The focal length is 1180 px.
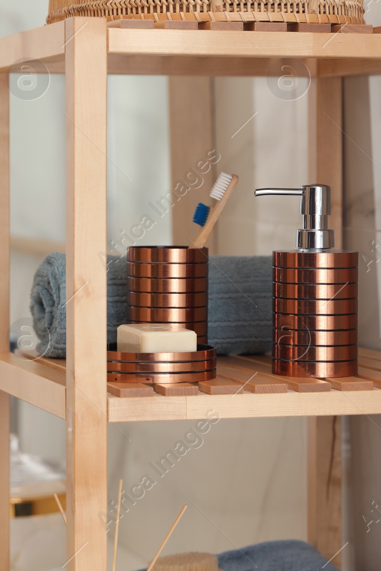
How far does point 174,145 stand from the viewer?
1669mm

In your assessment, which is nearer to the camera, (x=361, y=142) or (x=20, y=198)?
(x=361, y=142)

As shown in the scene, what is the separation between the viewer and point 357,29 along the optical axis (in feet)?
3.12

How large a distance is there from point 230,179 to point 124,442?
2.47ft

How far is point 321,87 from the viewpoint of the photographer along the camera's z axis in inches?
50.6

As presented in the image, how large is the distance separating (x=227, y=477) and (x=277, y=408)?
635mm

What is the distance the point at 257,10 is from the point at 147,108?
791 millimetres

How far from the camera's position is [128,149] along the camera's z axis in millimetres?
1746

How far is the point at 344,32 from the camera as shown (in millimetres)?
944

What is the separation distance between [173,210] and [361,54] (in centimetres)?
73

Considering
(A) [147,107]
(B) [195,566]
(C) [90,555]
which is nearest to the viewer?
(C) [90,555]

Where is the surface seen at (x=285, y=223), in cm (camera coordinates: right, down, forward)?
(12, -8, 144)

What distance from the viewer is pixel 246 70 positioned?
1167mm

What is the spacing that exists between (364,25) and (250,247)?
0.58 metres

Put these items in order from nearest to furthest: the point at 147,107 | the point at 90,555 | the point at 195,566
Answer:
1. the point at 90,555
2. the point at 195,566
3. the point at 147,107

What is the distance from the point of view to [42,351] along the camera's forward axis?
112 centimetres

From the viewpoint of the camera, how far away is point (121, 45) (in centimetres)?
89

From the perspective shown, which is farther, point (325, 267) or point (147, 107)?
point (147, 107)

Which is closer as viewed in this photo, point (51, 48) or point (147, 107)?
point (51, 48)

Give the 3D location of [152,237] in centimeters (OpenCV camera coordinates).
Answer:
(-5, -7, 168)

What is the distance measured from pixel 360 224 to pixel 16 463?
0.69 metres

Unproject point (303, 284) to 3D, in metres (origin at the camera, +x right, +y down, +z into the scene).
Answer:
(0.09, 0.00, 0.99)

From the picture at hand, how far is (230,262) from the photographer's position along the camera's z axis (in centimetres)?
116
